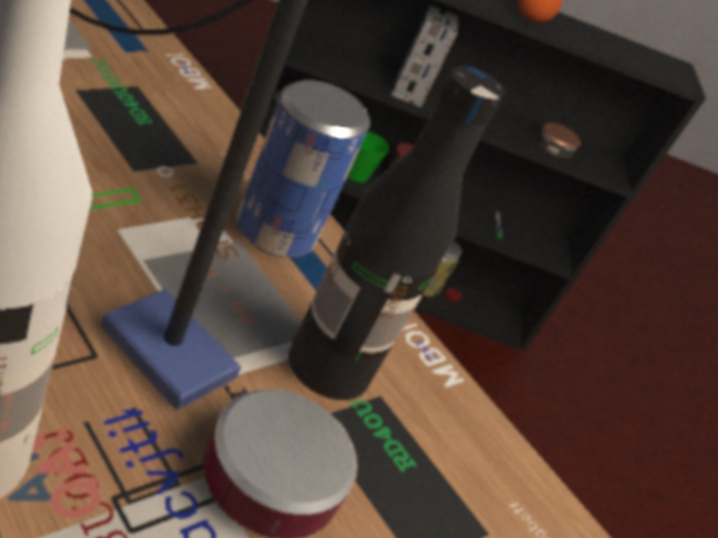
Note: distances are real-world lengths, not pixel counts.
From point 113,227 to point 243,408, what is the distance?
0.656 ft

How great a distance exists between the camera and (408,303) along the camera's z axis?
0.560 metres

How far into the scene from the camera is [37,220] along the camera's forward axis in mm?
344

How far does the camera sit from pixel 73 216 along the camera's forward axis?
0.359 meters

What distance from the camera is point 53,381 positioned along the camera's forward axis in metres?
0.531

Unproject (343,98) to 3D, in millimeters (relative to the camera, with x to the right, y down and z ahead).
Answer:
(-11, -123, 656)

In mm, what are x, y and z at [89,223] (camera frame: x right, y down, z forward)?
(-194, -33, 643)

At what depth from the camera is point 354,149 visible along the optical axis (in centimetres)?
64.4

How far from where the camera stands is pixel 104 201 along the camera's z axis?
66.6 centimetres

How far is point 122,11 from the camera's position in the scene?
88.6cm

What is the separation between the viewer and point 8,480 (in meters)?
0.459

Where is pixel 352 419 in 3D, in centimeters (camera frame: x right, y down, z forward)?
(-0.5, 9.8, 60.1)

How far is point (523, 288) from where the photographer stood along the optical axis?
2334 mm
